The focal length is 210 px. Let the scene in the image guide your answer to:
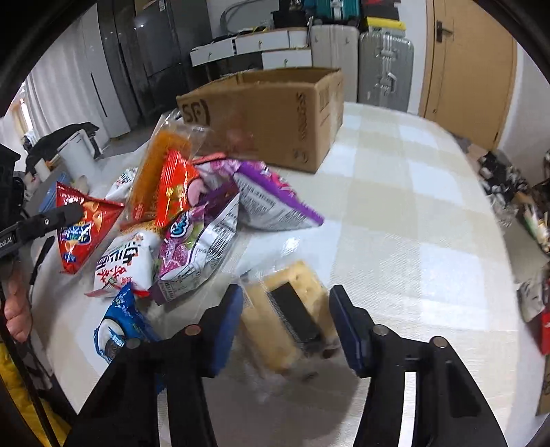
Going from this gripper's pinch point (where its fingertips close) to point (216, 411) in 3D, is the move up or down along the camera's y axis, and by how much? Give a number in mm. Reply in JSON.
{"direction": "down", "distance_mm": 78}

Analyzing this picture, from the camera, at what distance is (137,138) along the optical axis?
192.8 cm

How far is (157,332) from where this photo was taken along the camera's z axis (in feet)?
0.442

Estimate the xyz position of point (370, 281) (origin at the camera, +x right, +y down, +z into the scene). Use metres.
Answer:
(0.065, 0.033, 0.147)

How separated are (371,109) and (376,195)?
32.1 centimetres

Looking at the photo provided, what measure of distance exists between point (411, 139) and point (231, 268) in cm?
35.1

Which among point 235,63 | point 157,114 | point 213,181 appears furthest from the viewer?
point 157,114

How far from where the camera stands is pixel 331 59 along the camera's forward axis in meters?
0.981

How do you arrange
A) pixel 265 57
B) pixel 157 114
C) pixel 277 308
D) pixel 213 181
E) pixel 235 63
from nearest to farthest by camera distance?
1. pixel 277 308
2. pixel 213 181
3. pixel 265 57
4. pixel 235 63
5. pixel 157 114

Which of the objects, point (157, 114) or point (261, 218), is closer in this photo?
point (261, 218)

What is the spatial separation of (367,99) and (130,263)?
1.527 m

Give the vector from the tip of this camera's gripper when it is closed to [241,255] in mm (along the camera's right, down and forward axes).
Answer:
(-36, -22, 45)

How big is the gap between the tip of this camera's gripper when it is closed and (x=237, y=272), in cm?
5.2

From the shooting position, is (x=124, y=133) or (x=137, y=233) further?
(x=124, y=133)

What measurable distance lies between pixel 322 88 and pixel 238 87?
92 millimetres

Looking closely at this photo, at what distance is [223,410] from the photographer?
9.9 cm

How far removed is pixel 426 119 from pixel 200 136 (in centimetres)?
214.6

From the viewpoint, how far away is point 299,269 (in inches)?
5.35

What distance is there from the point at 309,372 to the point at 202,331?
3.07 inches

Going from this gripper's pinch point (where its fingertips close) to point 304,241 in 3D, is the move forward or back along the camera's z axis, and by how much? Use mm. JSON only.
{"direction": "forward", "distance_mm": 47}

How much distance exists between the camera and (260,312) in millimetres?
121

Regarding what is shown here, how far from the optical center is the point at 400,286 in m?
0.140

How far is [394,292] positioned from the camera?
0.139m

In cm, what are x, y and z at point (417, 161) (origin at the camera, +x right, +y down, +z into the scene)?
(19.0, -10.9, 24.2)

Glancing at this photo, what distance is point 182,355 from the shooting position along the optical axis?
6.0 cm

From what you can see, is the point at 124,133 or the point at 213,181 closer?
the point at 213,181

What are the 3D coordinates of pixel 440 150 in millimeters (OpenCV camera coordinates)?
(267, -149, 263)
